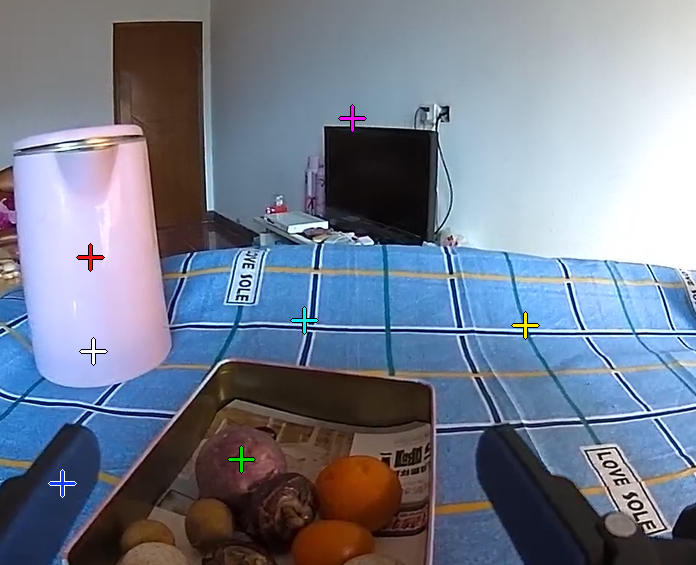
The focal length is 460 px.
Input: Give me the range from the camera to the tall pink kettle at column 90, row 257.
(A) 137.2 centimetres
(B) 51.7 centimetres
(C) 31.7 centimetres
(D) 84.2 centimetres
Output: C
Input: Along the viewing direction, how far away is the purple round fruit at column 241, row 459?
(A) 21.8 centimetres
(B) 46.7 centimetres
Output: A
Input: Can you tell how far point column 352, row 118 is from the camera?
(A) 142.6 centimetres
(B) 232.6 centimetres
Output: B
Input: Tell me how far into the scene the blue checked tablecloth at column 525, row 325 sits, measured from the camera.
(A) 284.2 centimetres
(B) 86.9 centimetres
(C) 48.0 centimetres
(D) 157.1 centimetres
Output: C
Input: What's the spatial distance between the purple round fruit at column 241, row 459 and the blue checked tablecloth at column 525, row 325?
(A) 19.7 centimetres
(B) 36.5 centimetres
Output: B
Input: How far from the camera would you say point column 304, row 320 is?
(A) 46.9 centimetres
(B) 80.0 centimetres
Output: A
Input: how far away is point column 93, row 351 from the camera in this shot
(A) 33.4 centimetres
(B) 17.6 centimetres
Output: A
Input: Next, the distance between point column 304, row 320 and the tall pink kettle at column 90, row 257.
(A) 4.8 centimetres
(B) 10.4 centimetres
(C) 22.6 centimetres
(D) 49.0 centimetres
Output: C
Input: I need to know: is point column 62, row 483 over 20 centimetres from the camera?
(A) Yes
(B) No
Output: B
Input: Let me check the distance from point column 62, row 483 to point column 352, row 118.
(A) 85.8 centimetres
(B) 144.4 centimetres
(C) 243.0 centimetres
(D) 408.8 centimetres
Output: C
